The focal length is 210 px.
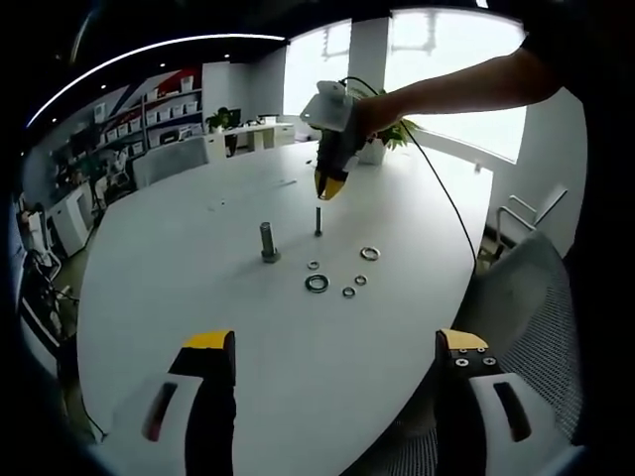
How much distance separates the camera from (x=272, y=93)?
3.883 metres

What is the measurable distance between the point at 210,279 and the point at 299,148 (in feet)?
3.540

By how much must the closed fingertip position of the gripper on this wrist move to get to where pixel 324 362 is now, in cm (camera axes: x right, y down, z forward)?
(-1.0, 8.1, 9.7)

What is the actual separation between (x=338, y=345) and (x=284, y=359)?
6.8 cm

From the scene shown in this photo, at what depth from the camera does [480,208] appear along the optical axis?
0.614 metres

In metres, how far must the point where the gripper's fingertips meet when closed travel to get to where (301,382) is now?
0.127

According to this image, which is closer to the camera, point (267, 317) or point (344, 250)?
point (267, 317)

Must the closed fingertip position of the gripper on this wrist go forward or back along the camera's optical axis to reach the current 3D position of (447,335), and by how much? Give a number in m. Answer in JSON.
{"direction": "back", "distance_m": 0.024}

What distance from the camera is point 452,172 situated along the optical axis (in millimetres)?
1029

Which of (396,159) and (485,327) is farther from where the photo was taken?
(396,159)

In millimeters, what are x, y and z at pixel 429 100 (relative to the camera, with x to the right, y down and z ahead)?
(155, -222, 247)

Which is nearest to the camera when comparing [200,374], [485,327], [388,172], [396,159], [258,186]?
[200,374]

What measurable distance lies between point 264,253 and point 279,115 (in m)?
4.761

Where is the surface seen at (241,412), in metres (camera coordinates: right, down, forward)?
(-0.094, 0.180, 0.151)

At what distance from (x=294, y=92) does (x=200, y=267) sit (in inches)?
175.91

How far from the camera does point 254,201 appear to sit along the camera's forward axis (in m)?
0.542

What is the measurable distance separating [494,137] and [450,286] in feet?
7.913

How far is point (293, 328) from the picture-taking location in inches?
9.77

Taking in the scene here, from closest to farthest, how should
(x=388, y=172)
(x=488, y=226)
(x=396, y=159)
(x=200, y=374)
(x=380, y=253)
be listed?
(x=200, y=374) < (x=380, y=253) < (x=388, y=172) < (x=396, y=159) < (x=488, y=226)

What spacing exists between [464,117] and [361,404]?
8.916 feet

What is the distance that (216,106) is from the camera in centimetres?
402.6

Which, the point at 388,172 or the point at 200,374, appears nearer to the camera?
the point at 200,374

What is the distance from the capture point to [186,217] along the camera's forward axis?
0.466m

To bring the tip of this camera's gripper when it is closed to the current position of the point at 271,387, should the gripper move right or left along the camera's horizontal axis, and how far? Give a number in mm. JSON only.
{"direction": "left", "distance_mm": 68}

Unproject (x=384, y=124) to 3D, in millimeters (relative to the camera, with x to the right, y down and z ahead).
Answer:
(88, -190, 294)

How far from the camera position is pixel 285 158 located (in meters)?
0.954

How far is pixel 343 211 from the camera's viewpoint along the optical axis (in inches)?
20.06
